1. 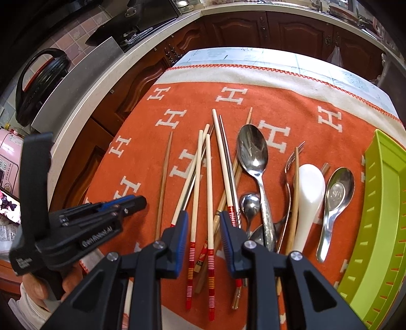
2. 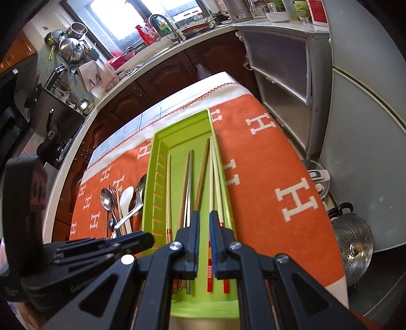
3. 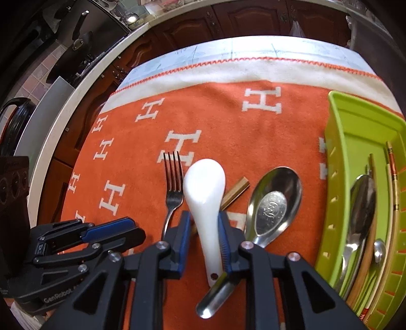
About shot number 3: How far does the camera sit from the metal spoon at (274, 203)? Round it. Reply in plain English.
About 11 centimetres.
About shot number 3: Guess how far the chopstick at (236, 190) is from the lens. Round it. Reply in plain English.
Somewhere near 13 centimetres.
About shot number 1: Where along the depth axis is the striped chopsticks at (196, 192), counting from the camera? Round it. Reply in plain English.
Roughly 19 centimetres.
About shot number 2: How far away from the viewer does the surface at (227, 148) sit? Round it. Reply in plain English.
The depth is 25 centimetres.
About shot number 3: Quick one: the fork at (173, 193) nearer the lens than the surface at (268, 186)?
no
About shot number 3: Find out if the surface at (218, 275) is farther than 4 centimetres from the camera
yes
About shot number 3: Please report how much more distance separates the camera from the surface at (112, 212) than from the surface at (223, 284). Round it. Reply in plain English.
My estimate is 10 centimetres.
